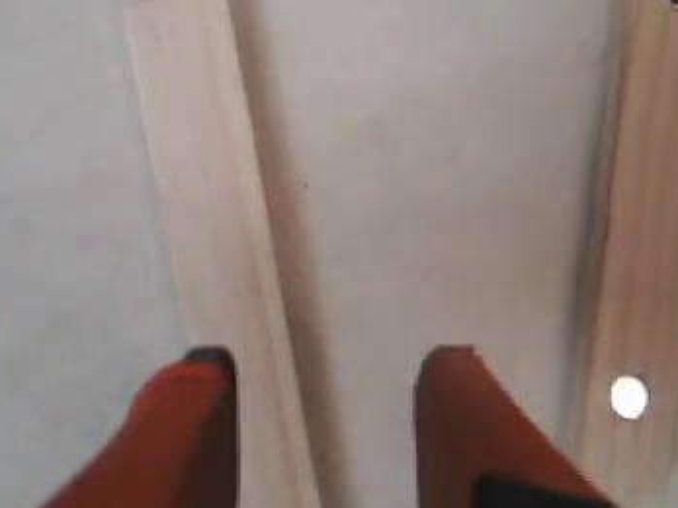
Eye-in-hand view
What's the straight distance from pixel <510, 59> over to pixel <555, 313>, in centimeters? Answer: approx 4.9 centimeters
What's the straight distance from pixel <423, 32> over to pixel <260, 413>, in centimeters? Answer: approx 7.6 centimeters
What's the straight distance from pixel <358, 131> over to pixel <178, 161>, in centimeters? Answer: approx 3.3 centimeters
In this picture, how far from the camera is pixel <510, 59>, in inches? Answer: Somewhere near 7.1 inches.
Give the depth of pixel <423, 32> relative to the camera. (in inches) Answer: Looks like 7.0 inches.
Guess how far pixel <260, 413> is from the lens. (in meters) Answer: Roughly 0.177 meters.
